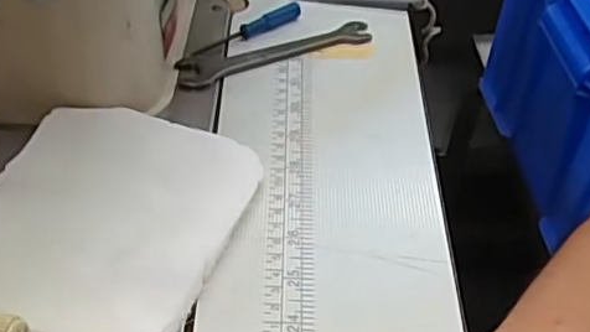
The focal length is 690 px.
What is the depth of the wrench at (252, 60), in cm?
43.5
